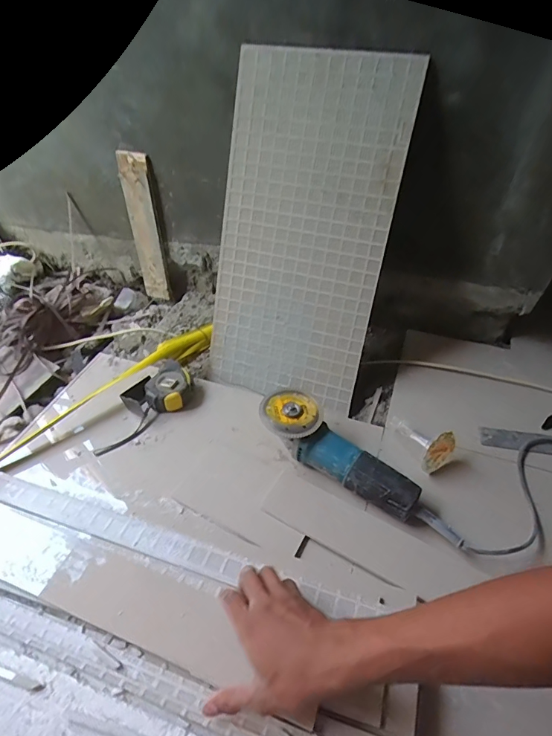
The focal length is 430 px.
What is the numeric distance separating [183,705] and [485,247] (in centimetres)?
80.2

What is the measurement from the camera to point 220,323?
0.842 metres

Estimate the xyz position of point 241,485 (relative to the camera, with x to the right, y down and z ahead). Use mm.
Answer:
(-53, 182, 669)

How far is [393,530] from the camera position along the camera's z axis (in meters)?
0.613

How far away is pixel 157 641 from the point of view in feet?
1.577

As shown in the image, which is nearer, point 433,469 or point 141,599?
point 141,599

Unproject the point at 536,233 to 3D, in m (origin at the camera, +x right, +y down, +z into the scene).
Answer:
(0.446, -0.229, 0.739)

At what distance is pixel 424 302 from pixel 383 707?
2.272 ft

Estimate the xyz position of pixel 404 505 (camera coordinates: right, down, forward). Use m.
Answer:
(0.178, 0.190, 0.600)

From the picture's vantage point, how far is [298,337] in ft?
2.655

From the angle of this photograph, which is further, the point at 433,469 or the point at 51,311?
the point at 51,311

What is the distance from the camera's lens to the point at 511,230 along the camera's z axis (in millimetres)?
750

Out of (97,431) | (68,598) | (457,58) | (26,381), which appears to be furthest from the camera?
(26,381)

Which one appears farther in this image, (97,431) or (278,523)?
(97,431)

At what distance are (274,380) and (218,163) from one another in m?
0.430

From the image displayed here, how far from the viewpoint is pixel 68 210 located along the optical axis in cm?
104.3

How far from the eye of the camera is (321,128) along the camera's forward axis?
0.699 metres

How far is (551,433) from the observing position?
734 mm

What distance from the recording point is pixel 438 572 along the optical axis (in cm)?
56.7

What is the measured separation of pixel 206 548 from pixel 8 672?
232 millimetres

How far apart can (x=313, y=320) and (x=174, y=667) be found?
1.814 feet

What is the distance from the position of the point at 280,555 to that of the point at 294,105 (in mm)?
688

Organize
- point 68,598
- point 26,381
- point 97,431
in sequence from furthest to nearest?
point 26,381
point 97,431
point 68,598
